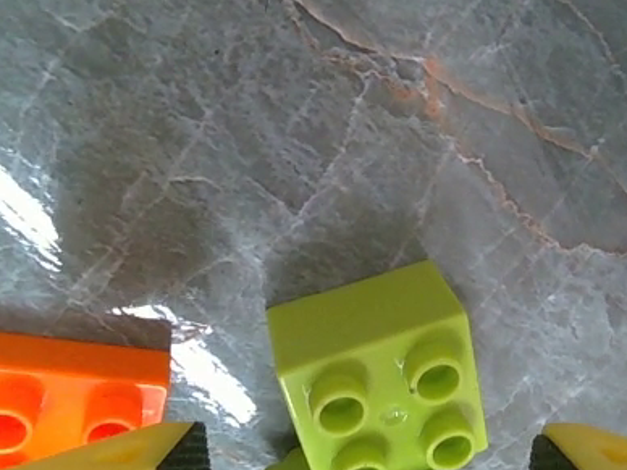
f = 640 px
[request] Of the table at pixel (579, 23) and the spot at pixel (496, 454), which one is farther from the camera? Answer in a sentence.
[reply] For the spot at pixel (496, 454) versus the table at pixel (579, 23), the deeper object is the spot at pixel (496, 454).
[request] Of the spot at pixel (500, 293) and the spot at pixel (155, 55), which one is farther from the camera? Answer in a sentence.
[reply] For the spot at pixel (155, 55) versus the spot at pixel (500, 293), the deeper object is the spot at pixel (500, 293).
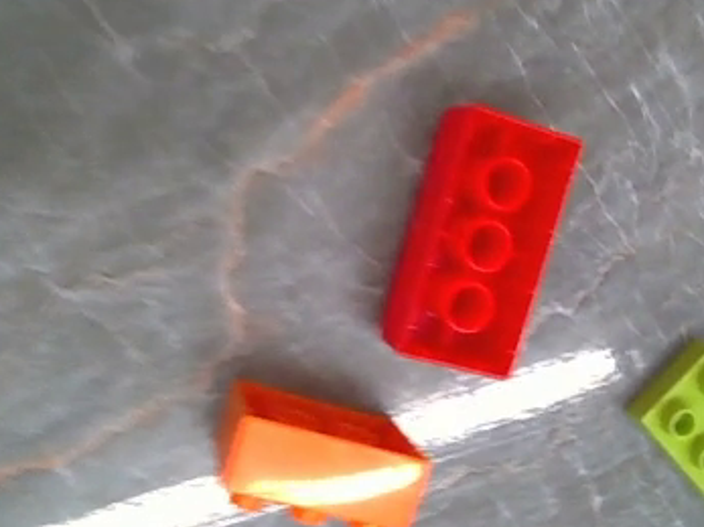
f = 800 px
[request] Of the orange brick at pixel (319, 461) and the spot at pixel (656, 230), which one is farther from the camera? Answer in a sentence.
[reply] For the spot at pixel (656, 230) versus the orange brick at pixel (319, 461), the deeper object is the spot at pixel (656, 230).
